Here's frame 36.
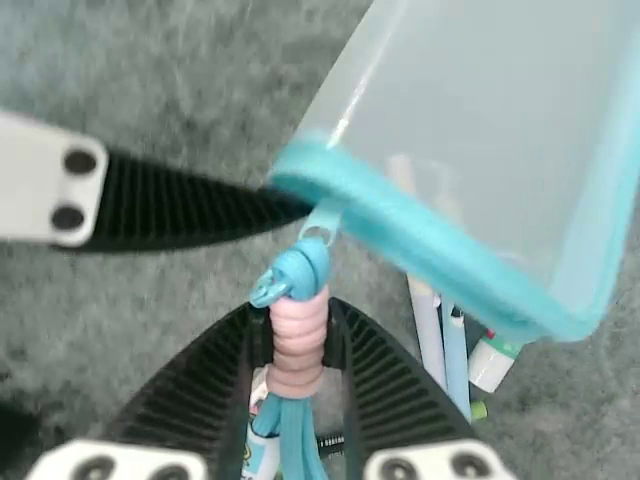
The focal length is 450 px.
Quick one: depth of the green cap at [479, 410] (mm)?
251 mm

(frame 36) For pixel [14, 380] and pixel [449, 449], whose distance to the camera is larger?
pixel [14, 380]

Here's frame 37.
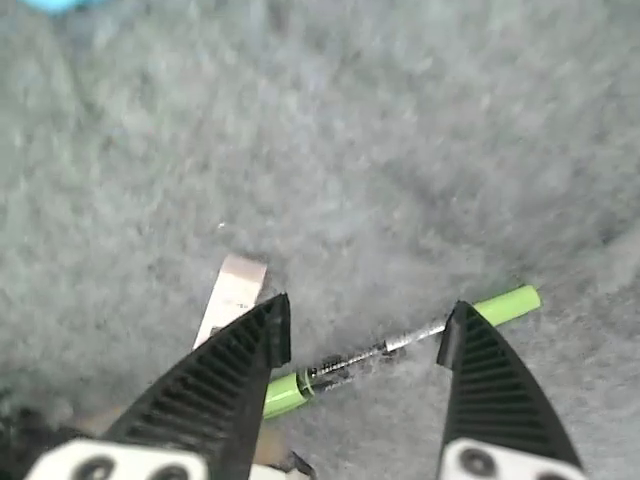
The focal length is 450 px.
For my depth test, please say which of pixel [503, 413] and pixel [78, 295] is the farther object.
pixel [78, 295]

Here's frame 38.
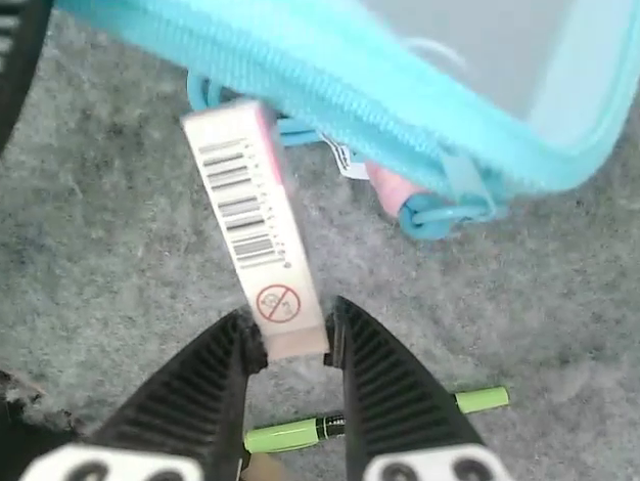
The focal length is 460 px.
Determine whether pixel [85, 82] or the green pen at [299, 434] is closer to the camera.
pixel [85, 82]

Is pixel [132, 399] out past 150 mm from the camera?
nope

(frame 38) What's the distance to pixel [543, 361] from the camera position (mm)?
234 mm

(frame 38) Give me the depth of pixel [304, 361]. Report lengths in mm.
236 mm

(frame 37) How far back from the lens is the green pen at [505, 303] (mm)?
172 mm

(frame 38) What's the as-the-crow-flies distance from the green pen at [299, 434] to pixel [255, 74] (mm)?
209 mm

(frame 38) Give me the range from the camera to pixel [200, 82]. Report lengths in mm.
184 mm

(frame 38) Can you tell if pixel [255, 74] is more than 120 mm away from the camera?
nope

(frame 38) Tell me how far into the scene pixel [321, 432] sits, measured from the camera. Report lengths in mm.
250 mm

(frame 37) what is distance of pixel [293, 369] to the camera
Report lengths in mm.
194 mm

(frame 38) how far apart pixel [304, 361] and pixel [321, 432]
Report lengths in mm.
45 mm

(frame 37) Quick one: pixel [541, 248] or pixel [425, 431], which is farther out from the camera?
pixel [425, 431]

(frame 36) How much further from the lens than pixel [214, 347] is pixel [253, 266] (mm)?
124 mm

